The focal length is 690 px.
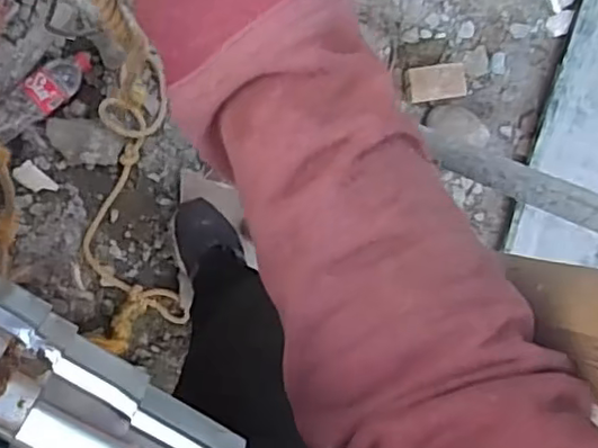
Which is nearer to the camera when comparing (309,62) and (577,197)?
(309,62)

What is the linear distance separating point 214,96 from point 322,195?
0.060 metres

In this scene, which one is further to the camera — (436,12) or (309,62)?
(436,12)

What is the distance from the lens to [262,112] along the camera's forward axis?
0.267 m

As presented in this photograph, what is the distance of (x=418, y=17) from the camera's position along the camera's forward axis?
1.174 m

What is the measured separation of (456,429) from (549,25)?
42.92 inches

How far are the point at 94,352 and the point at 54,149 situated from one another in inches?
33.51

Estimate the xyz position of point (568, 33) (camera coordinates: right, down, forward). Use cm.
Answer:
(43.8, -31.5, 116.6)

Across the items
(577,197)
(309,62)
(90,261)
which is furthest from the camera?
(90,261)

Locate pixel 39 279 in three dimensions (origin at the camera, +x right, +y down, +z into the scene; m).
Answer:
(-0.420, 0.090, 1.077)

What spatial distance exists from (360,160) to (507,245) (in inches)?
37.84

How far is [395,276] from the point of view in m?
0.261

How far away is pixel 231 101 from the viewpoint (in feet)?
0.914

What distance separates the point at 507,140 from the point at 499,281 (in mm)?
979

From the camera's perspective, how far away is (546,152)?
118.4 cm

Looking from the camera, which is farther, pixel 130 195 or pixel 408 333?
pixel 130 195

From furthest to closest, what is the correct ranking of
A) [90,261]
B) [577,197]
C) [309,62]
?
1. [90,261]
2. [577,197]
3. [309,62]

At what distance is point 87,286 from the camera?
1075 mm

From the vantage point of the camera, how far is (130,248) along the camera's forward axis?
44.70 inches

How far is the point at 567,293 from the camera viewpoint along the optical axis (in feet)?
1.013

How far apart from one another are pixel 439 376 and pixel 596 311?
7.1 centimetres

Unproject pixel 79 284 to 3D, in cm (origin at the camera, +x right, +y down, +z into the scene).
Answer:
(-34.8, 9.5, 105.7)

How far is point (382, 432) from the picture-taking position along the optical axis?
255 mm
